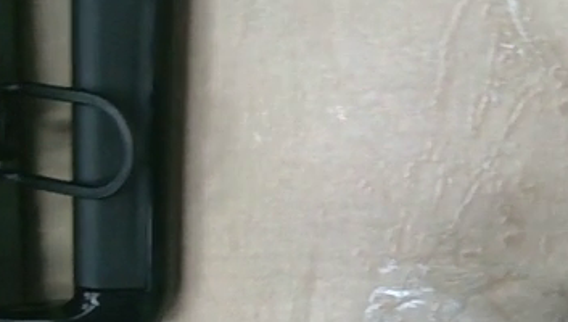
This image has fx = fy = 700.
point (119, 137) depth (centimetres): 19.5
depth of point (84, 192) (centimetres): 19.6
camera depth of point (488, 140) (centimetres): 16.2
depth reading for point (271, 44) (centimetres): 19.1
measured depth of point (494, 298) (centimetres): 16.6
